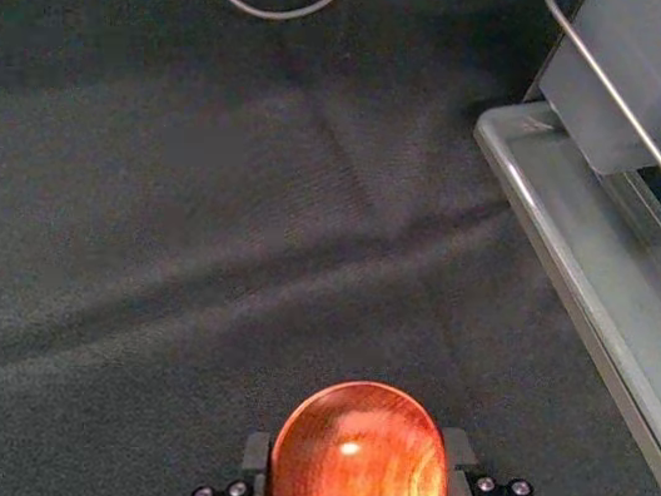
Pixel (9, 368) lies at roughly twenty centimetres from the camera.
Between pixel (535, 34) and pixel (420, 289), the greater distance from the camera belongs to pixel (535, 34).
Pixel (612, 352) is at a depth of twenty-one centimetres.
The distance from the camera to pixel (607, 147) is twenty centimetres.
From the viewpoint of this photo, pixel (168, 358) is twenty centimetres away.
Relative to the camera, pixel (130, 316) sits at a depth of twenty-one centimetres.
The straight-line distance between pixel (9, 368) and pixel (168, 358) is six centimetres.
